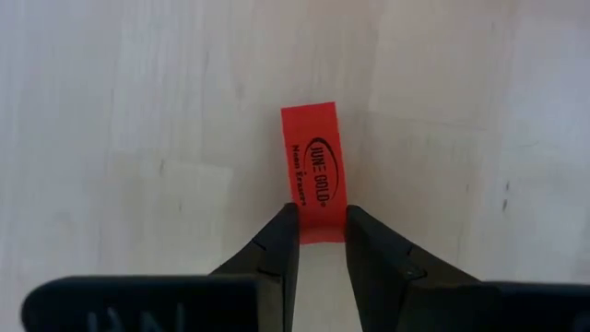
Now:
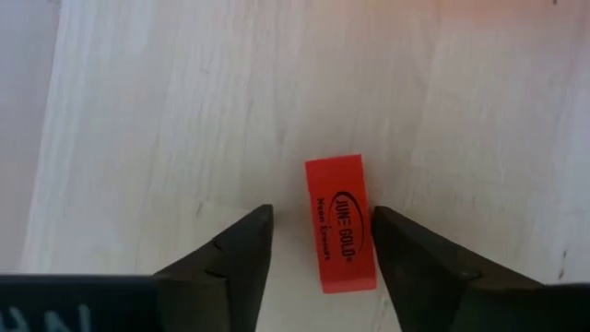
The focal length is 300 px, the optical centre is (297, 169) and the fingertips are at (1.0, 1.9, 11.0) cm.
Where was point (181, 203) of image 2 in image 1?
[144, 163]
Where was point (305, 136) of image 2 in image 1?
[264, 91]
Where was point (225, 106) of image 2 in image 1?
[180, 63]
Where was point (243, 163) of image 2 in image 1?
[203, 119]
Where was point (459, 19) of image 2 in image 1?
out of view
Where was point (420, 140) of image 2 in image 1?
[374, 88]
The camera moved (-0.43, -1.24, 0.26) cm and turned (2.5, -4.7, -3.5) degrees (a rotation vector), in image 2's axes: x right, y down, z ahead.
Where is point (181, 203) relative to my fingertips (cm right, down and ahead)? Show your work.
In image 1: (144, 163)
Lens distortion: small
Corrected for the turn = (144, 163) rotated by (-2.5, 4.7, 3.5) degrees = (174, 168)
Parallax in y = 168 - 203 = -35 px
Pixels from centre = 168 - 169 = -1 px
Depth = (focal length * move down - pixels from centre * move ahead) / parallax = (300 * (-1.24) - (-1) * 0.26) / (-35) = (-372 - (-0.26)) / (-35) = -371.74 / (-35) = 10.6 cm
Right of the camera = (x - centre x) * depth / focal length = (181 - 297) * 10.6 / 300 = -4.1 cm
Down from the camera = (y - centre y) * depth / focal length = (203 - 169) * 10.6 / 300 = 1.2 cm
Offset = (right, down, depth) - fingertips = (-4.1, 1.2, 10.6) - (1.0, 1.9, 11.0) = (-5.1, -0.7, -0.4) cm
Between the fingers? no
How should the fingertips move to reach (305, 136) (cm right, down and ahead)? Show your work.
In image 1: (264, 91)
Lens distortion: small
Corrected for the turn = (264, 91) rotated by (-2.5, 4.7, 3.5) degrees = (293, 104)
Parallax in y = 104 - 136 = -32 px
Pixels from centre = 104 - 169 = -65 px
Depth = (focal length * move down - pixels from centre * move ahead) / parallax = (300 * (-1.24) - (-65) * 0.26) / (-32) = (-372 - (-16.9)) / (-32) = -355.1 / (-32) = 11.1 cm
Right of the camera = (x - centre x) * depth / focal length = (305 - 297) * 11.1 / 300 = 0.3 cm
Down from the camera = (y - centre y) * depth / focal length = (136 - 169) * 11.1 / 300 = -1.2 cm
Offset = (right, down, depth) - fingertips = (0.3, -1.2, 11.1) - (1.0, 1.9, 11.0) = (-0.7, -3.1, 0.1) cm
Between the fingers? no
